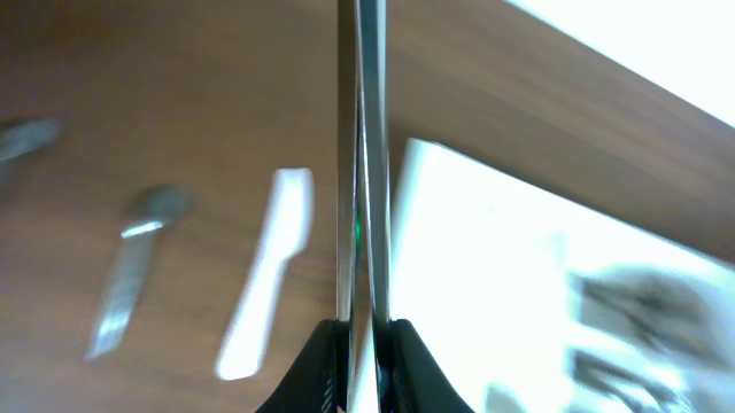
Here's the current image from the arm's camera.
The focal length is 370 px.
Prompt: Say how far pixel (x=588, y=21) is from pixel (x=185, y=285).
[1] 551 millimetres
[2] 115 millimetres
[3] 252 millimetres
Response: 1

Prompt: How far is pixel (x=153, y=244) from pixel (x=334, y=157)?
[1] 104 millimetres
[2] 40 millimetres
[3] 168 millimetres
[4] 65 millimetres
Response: 3

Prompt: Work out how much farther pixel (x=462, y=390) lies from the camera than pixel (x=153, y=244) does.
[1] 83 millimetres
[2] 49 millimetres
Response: 2

